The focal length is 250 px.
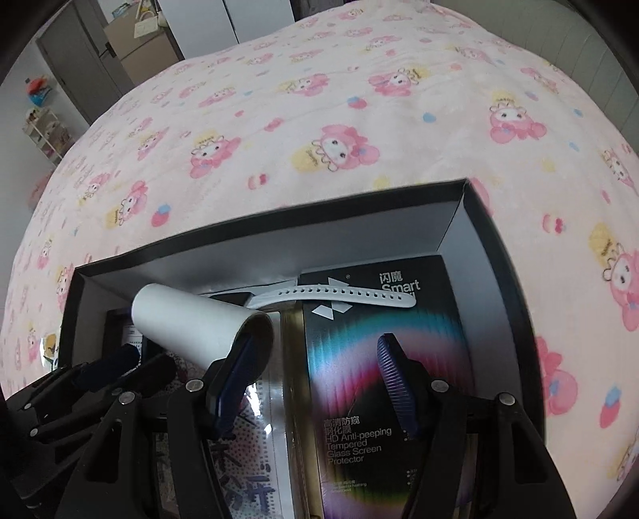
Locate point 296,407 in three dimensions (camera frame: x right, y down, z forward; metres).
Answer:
(-0.012, 0.082, 0.135)

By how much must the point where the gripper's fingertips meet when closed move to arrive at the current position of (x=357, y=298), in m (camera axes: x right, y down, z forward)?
(0.024, -0.020, 0.020)

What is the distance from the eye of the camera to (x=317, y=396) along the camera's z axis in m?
0.133

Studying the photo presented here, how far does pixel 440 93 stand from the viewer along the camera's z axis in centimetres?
23.1

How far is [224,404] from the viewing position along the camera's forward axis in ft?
0.232

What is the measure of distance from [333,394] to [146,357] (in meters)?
0.140

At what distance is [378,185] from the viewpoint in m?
0.226

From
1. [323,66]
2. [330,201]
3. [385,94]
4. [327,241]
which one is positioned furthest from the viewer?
[323,66]

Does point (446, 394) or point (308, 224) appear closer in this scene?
point (446, 394)

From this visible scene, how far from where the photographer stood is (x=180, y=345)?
123mm

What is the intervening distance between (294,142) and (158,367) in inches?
10.65

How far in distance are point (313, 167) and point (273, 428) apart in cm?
24.0

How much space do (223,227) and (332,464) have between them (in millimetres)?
149

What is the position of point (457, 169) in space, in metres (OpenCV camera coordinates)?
(0.141, -0.103, 0.201)

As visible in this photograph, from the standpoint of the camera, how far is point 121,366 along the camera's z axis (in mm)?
126

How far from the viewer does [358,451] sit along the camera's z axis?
0.378 ft

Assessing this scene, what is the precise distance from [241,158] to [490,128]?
0.307 meters

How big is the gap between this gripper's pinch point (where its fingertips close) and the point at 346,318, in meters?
0.028

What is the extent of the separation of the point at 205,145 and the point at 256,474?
1.275 ft

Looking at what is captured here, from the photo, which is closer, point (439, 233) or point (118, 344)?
point (439, 233)

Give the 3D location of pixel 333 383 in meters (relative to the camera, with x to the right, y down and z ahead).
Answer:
(0.010, 0.065, 0.136)

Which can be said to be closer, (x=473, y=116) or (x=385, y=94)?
(x=473, y=116)

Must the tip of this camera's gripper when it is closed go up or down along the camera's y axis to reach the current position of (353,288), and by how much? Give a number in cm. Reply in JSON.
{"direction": "up", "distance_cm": 2.6}

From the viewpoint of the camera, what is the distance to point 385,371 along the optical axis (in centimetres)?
10.3

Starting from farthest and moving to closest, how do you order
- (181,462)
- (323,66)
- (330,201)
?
(323,66) → (330,201) → (181,462)

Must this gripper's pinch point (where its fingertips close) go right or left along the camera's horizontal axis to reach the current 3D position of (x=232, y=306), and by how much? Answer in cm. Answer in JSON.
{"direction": "left", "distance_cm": 4.7}

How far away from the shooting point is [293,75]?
35.9 cm
